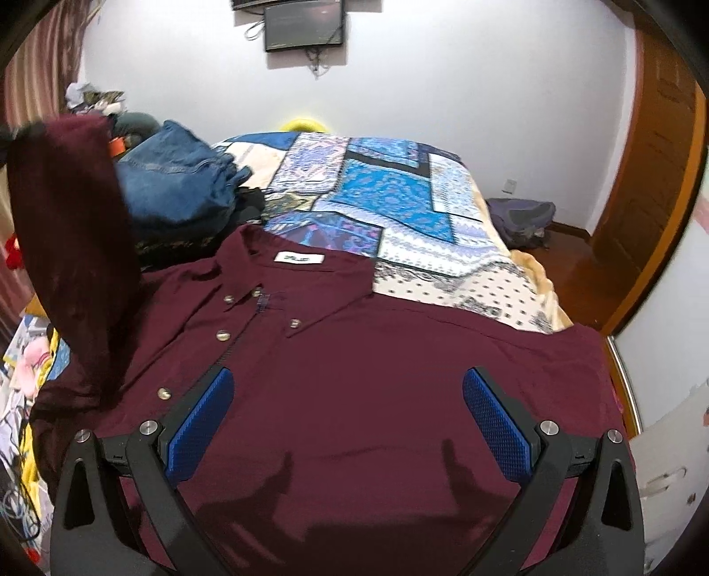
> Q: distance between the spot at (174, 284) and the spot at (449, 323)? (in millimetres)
351
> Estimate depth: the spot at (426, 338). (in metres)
0.260
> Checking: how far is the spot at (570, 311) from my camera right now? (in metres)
1.020
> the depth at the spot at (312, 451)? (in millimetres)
175
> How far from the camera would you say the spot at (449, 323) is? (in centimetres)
27.3
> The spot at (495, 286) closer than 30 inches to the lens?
Yes.
